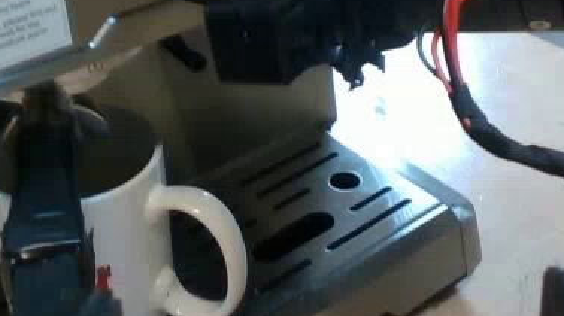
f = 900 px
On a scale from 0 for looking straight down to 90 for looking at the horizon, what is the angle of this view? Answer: Approximately 54°.
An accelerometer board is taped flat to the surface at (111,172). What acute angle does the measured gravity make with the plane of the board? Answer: Approximately 79°.
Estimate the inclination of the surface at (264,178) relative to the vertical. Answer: Approximately 89°.
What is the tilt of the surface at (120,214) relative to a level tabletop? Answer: Approximately 88°.
